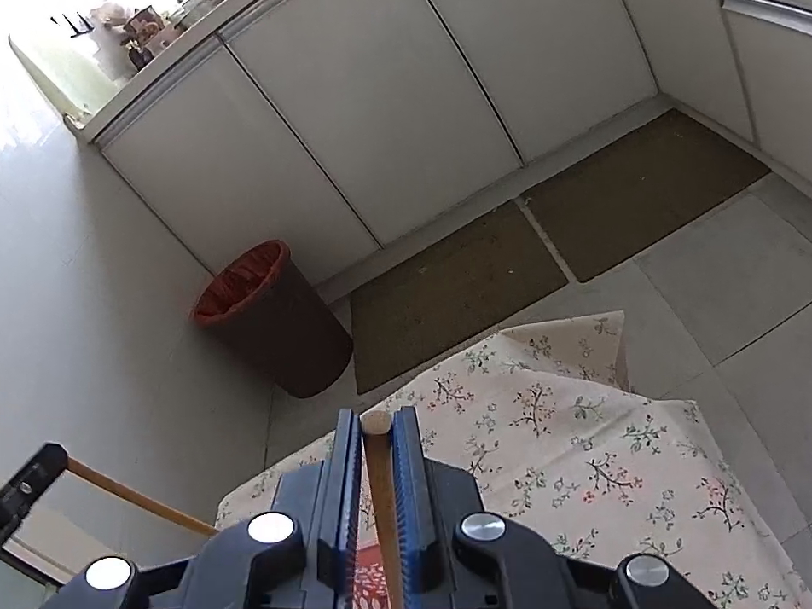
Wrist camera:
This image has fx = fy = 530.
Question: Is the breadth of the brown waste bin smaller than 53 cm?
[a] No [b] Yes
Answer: [b]

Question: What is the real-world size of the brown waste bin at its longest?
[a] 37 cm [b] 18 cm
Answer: [a]

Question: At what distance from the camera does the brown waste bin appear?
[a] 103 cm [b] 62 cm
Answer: [a]

